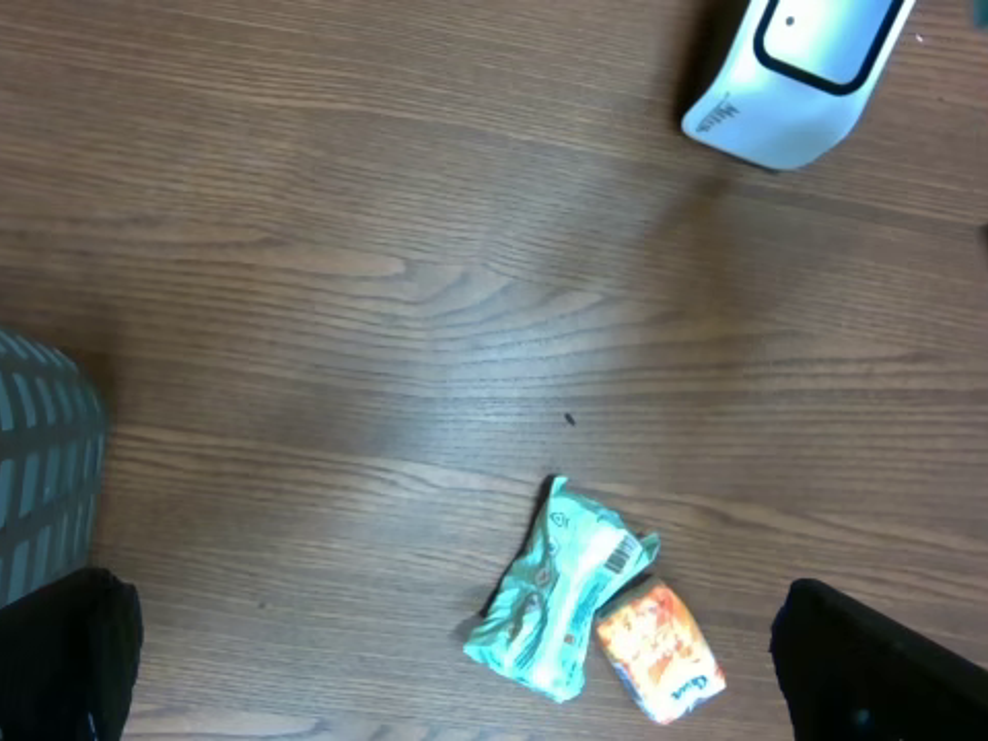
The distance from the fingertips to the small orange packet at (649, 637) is 35.3 cm.
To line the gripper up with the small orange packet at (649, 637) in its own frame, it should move 12.0 cm to the right and 24.8 cm down.
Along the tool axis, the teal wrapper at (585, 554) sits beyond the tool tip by 23.8 cm.
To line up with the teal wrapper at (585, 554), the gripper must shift right.
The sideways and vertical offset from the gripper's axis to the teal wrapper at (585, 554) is 7.9 cm to the right and 19.9 cm down.
